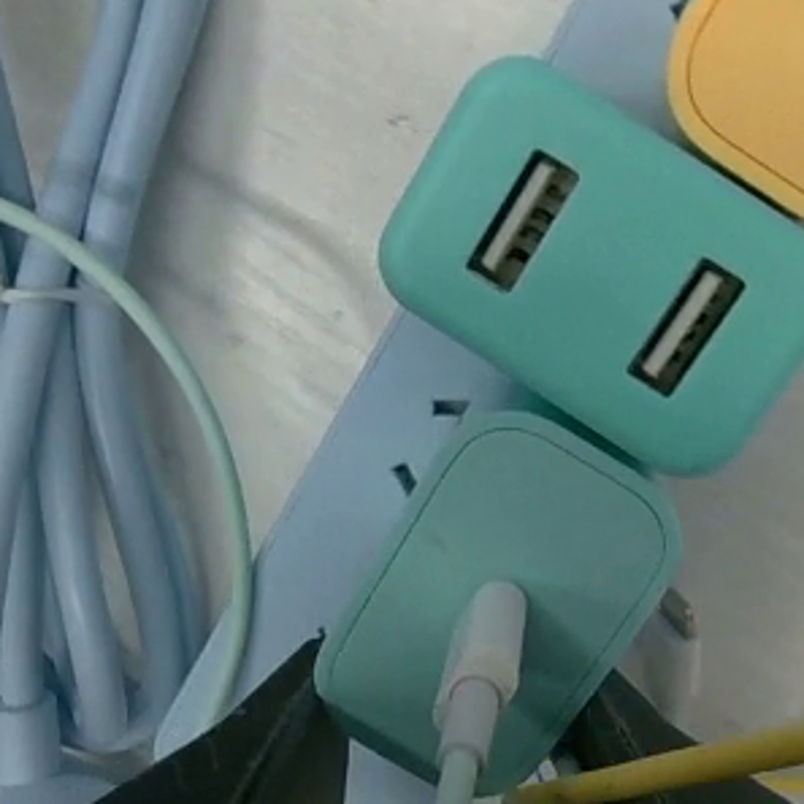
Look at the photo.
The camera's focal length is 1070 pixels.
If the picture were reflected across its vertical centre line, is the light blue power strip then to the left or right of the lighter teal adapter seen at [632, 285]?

right

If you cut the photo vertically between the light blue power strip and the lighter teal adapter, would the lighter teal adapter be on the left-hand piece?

no

